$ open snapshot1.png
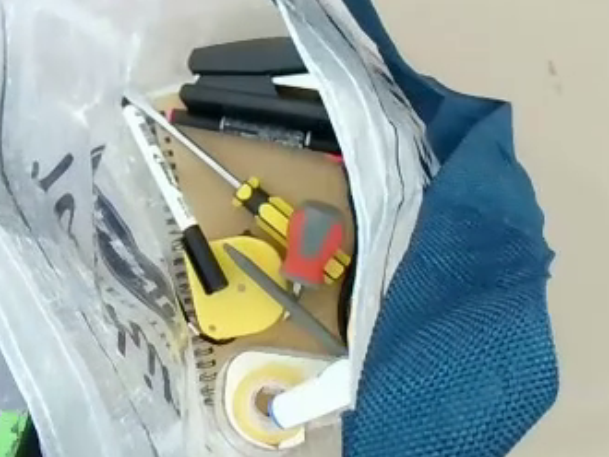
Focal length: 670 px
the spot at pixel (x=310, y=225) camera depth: 39.4 centimeters
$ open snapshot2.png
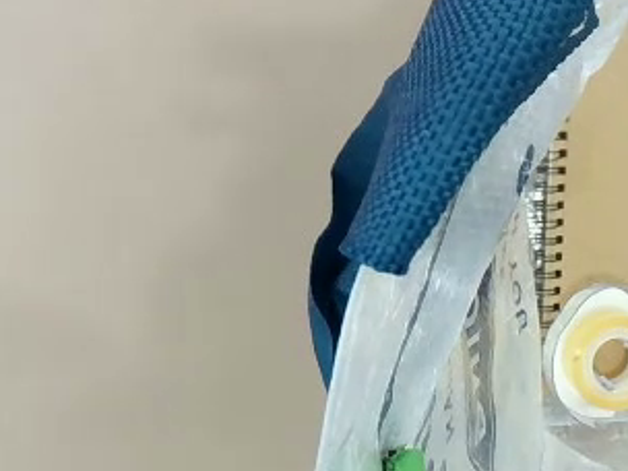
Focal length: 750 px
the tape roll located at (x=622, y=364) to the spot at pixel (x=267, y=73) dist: 22.4 centimeters
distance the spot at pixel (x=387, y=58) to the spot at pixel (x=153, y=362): 20.0 centimeters
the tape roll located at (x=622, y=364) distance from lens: 33.2 centimeters
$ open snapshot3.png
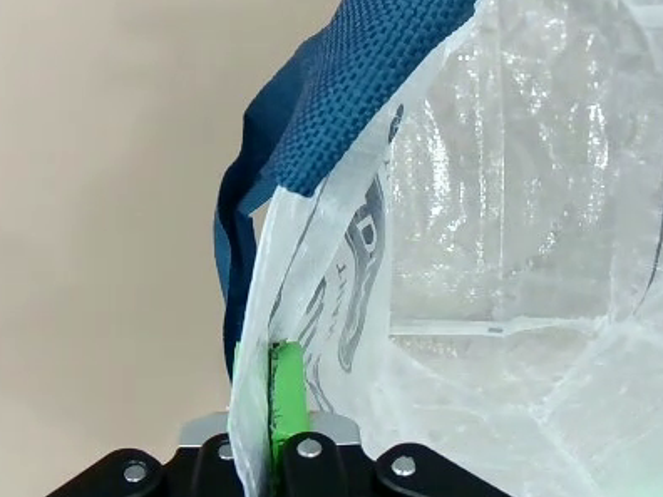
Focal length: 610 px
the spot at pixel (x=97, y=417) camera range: 40.9 centimeters
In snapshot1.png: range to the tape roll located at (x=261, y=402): 40.9 centimeters
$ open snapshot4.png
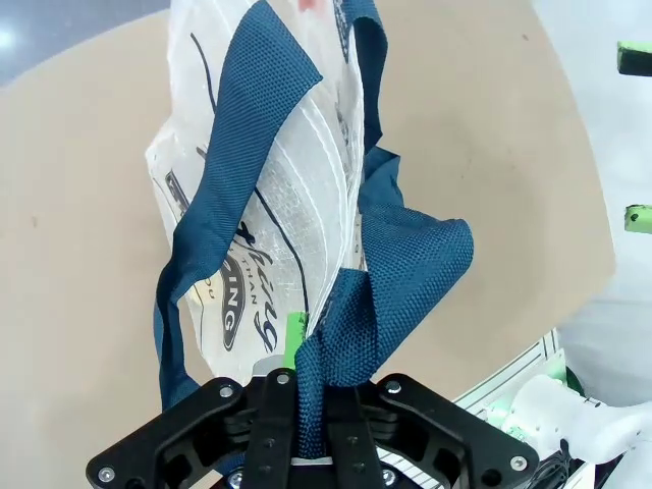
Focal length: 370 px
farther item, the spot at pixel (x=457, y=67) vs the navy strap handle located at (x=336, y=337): the spot at pixel (x=457, y=67)
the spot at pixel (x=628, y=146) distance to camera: 55.2 centimeters
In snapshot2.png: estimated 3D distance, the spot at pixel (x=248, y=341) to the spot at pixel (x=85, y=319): 9.3 centimeters
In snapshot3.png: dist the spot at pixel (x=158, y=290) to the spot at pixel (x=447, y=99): 21.9 centimeters
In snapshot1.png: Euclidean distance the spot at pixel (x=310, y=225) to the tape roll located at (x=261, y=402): 11.6 centimeters
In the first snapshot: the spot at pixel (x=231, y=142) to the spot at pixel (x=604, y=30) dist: 25.3 centimeters
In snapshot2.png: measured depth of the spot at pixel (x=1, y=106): 38.7 centimeters
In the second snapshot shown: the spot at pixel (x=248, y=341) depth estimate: 38.6 centimeters
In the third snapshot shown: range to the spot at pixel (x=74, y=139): 35.3 centimeters
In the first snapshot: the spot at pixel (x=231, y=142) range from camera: 40.5 centimeters
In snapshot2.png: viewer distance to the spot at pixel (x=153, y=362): 39.6 centimeters
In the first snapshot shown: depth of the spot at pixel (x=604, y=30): 39.5 centimeters
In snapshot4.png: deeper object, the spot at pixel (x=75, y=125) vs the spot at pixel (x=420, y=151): the spot at pixel (x=420, y=151)
